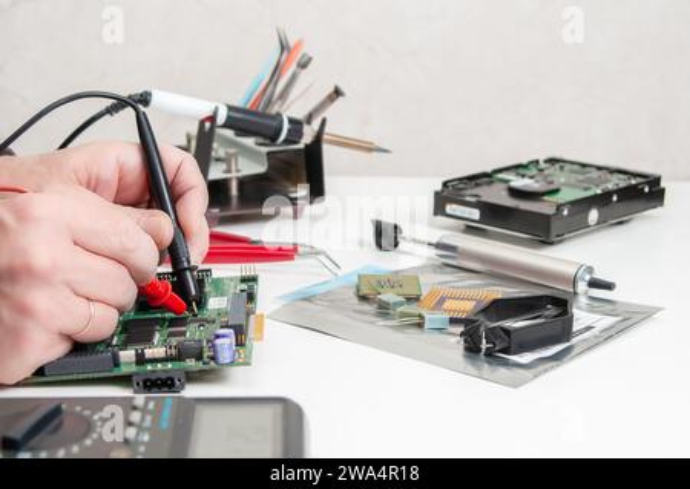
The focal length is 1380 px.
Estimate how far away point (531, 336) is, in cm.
81.3
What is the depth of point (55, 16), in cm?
126.5
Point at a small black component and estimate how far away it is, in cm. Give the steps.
Pixel: (519, 325)
Endpoints: (462, 334), (572, 316)
Size in the image = √((572 − 462)² + (334 − 316)²) = 111 px
Real size ≈ 6.6 cm
Distance = focal length × real size / size in the image = 1380 × 6.6 / 111 = 82.1 cm
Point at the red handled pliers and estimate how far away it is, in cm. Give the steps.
Pixel: (246, 250)
Endpoints: (209, 249), (298, 253)
Size in the image = √((298 − 209)² + (253 − 249)²) = 89 px
Real size ≈ 6.3 cm
Distance = focal length × real size / size in the image = 1380 × 6.3 / 89 = 97.7 cm
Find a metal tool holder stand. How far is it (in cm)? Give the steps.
Pixel: (256, 172)
Endpoints: (198, 163), (322, 183)
Size in the image = √((322 − 198)² + (183 − 163)²) = 126 px
Real size ≈ 9.9 cm
Distance = focal length × real size / size in the image = 1380 × 9.9 / 126 = 108.4 cm
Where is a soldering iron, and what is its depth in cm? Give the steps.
Pixel: (210, 109)
Endpoints: (85, 121), (312, 131)
Size in the image = √((312 − 85)² + (131 − 121)²) = 227 px
Real size ≈ 17.1 cm
Distance = focal length × real size / size in the image = 1380 × 17.1 / 227 = 104.0 cm
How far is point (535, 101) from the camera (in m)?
1.29
